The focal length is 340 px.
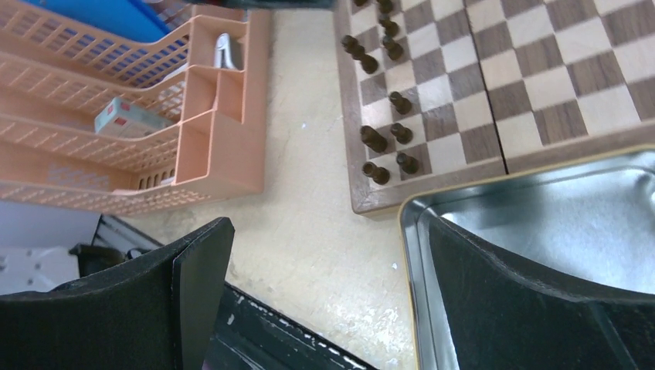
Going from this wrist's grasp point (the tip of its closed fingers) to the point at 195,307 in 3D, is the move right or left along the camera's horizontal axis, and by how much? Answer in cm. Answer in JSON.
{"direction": "left", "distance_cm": 4.4}

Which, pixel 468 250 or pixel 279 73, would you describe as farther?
pixel 279 73

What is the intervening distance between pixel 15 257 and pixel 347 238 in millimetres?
328

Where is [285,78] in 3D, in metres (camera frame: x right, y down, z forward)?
(-0.068, -0.157, 0.468)

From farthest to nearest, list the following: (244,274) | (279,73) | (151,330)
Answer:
1. (279,73)
2. (244,274)
3. (151,330)

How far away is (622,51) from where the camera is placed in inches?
9.55

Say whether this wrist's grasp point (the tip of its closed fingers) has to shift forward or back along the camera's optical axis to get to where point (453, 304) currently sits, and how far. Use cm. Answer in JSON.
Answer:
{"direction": "back", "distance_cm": 2.9}

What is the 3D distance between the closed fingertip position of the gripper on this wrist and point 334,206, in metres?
0.23

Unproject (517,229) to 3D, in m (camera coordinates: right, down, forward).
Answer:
(0.150, 0.032, 0.273)

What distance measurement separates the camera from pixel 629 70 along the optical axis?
0.780ft

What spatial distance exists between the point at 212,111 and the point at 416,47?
238 mm

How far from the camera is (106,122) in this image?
0.48m

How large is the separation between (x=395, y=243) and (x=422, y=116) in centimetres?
12.7

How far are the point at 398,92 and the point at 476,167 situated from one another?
0.322 ft

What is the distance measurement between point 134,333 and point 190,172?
14.73 inches

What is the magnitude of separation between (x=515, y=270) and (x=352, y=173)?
0.870ft

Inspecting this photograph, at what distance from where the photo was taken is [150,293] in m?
0.08

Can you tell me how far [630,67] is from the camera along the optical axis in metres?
0.24

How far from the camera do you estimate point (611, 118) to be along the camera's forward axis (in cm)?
23.7

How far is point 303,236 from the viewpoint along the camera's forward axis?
0.39 meters

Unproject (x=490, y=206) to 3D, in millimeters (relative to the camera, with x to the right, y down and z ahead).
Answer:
(135, 13, 287)

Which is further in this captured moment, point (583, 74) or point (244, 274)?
point (244, 274)

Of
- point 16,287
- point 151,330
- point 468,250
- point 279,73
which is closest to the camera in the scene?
point 151,330

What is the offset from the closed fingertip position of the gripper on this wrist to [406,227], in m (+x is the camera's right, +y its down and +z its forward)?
(0.062, 0.016, 0.128)

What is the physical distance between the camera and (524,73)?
0.28 meters

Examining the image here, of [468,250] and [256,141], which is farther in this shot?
[256,141]

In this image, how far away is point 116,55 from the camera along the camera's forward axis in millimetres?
534
